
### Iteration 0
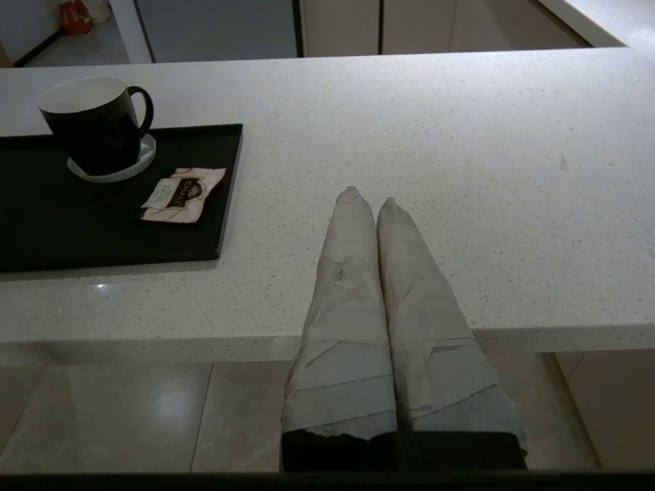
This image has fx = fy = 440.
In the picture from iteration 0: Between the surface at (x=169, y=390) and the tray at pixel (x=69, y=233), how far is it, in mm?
About 928 mm, straight-line.

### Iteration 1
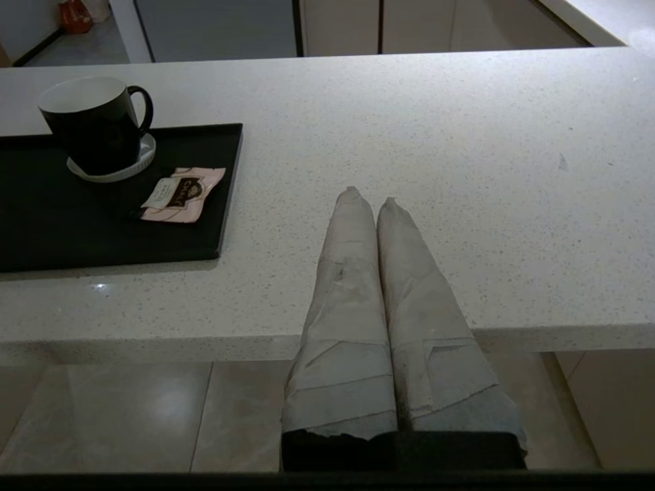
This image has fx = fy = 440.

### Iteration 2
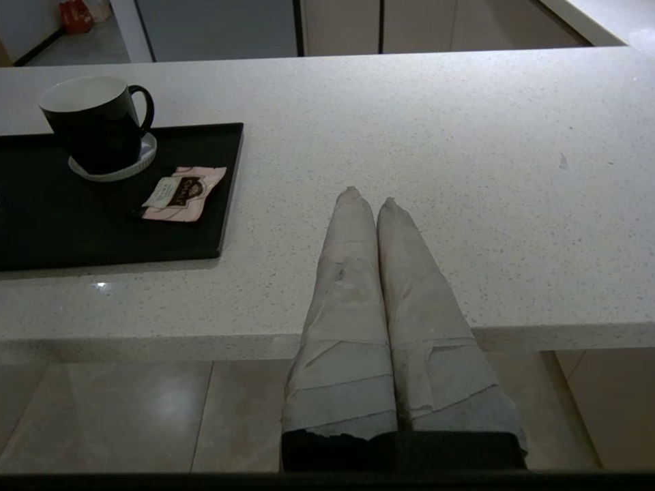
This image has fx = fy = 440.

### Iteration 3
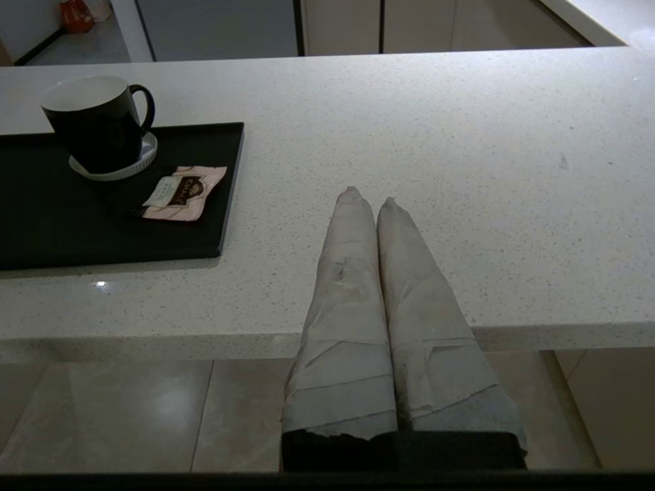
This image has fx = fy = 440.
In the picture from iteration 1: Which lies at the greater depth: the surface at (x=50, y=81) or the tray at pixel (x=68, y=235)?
The surface at (x=50, y=81), by depth.
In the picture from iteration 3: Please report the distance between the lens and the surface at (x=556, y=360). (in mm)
About 1202 mm.
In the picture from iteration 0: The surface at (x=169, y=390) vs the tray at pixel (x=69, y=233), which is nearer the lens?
That would be the tray at pixel (x=69, y=233).
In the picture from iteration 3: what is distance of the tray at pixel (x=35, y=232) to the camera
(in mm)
458 mm, roughly.
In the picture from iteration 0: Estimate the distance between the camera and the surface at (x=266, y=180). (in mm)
I'd say 518 mm.
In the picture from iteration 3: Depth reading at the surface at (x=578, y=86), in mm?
It's 644 mm away.
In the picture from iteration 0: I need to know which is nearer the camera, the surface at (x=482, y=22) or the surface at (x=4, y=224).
The surface at (x=4, y=224) is nearer the lens.
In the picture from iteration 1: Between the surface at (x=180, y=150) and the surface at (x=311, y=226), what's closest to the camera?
The surface at (x=311, y=226), I think.
